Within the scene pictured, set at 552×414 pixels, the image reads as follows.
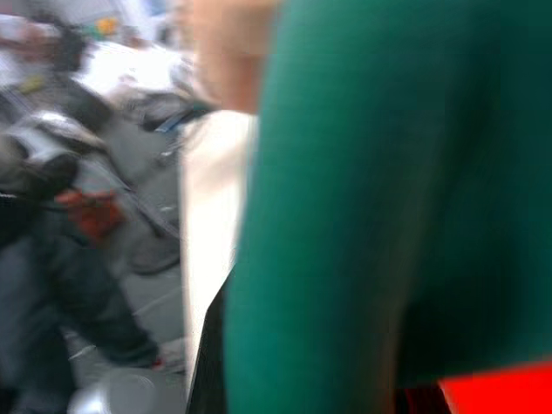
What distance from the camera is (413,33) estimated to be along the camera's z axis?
0.053 metres

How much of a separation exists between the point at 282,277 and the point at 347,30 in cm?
4.0

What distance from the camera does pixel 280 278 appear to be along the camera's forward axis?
0.180 ft

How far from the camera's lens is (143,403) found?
1.197 ft

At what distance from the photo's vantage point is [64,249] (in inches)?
30.86

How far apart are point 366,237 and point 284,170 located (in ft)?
0.057

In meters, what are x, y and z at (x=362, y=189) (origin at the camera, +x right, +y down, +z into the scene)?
(0.014, -0.003, 0.057)

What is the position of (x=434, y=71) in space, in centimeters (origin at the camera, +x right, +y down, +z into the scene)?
(2.6, -2.2, 5.5)

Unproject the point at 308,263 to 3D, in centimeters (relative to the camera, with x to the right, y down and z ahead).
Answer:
(0.5, 0.9, 5.3)

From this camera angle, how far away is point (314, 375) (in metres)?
0.054

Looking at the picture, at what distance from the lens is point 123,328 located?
2.986 ft

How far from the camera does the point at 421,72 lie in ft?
0.180

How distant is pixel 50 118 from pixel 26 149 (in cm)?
4.2

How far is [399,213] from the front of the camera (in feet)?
0.199

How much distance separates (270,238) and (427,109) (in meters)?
0.034

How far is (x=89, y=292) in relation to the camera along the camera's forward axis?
834mm

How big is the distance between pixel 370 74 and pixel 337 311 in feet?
0.124

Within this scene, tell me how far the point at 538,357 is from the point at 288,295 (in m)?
0.050
